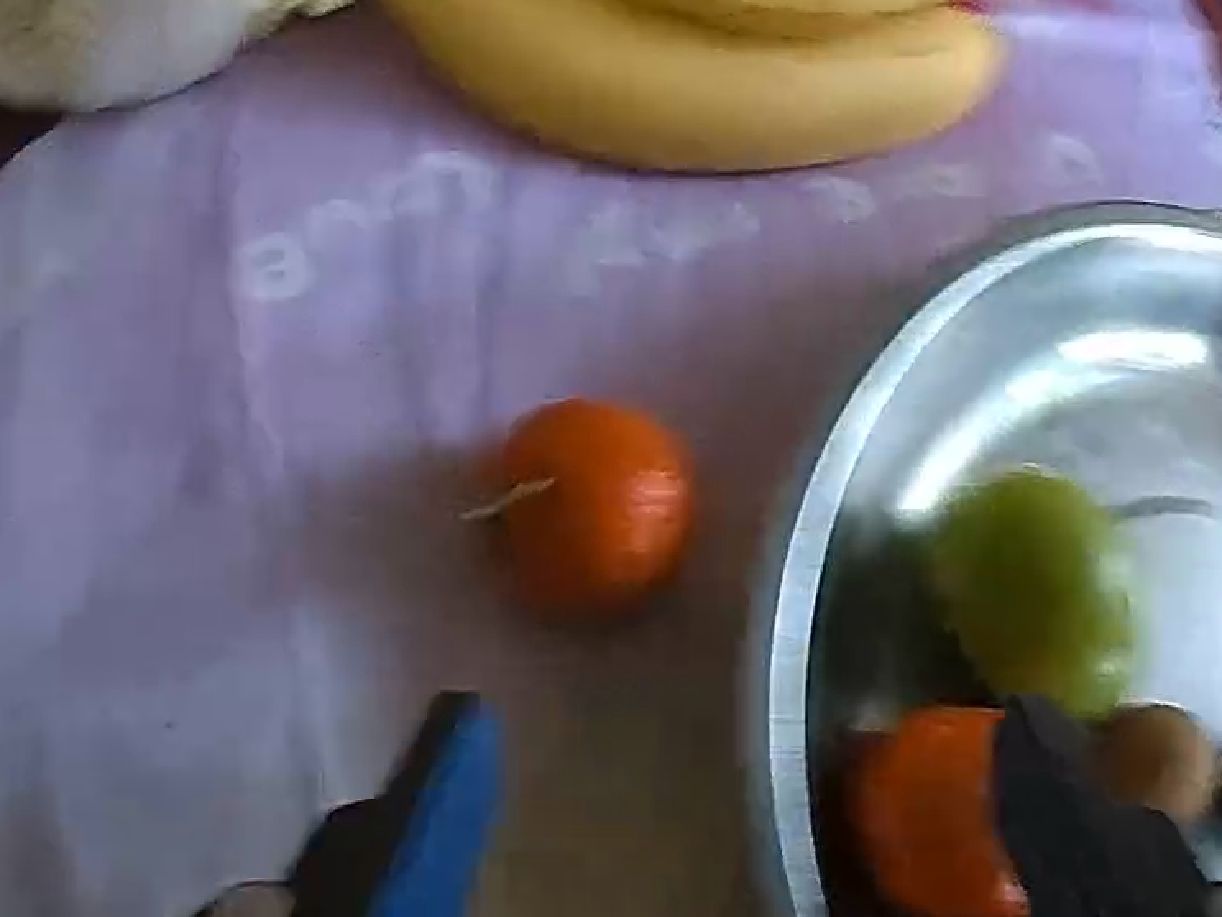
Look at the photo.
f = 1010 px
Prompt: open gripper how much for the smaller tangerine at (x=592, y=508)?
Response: It's about 3.2 centimetres across.

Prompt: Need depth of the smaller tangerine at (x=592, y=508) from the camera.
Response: 15.8 centimetres, roughly.

